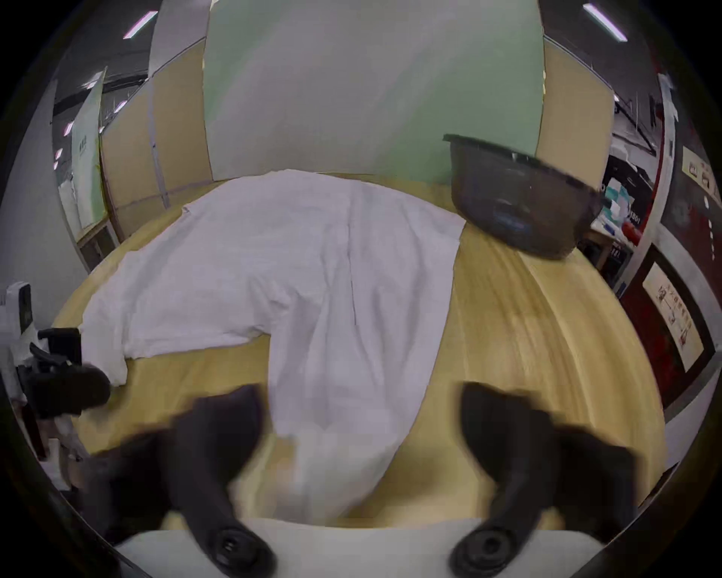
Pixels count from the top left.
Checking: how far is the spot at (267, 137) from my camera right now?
0.534 m.
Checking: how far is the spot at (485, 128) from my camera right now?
0.429 m.
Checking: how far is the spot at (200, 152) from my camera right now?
0.557 m.
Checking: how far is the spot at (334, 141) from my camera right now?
0.535 m.
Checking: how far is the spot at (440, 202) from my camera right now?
0.421 m.
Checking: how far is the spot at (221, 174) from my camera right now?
0.621 m.
